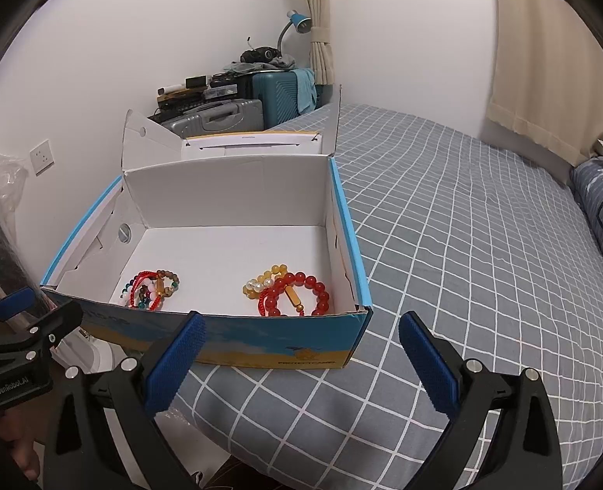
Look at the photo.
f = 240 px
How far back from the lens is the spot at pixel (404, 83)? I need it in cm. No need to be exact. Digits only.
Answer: 92
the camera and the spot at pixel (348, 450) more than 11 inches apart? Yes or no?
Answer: No.
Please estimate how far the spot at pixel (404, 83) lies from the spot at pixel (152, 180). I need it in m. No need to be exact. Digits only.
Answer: 1.20
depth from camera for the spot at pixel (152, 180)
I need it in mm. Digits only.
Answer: 314
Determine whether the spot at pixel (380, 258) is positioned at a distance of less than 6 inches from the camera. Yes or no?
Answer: No.
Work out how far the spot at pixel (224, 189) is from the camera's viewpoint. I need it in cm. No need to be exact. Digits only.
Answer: 33
